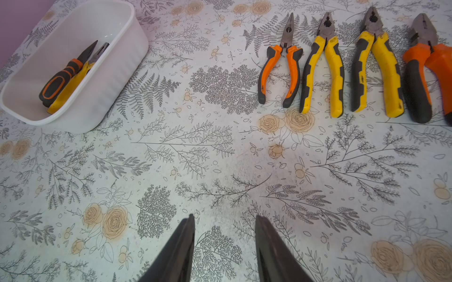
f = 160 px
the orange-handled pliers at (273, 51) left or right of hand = right
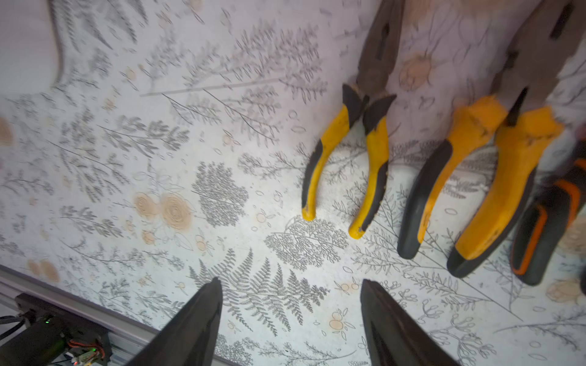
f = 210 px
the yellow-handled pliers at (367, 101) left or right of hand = right
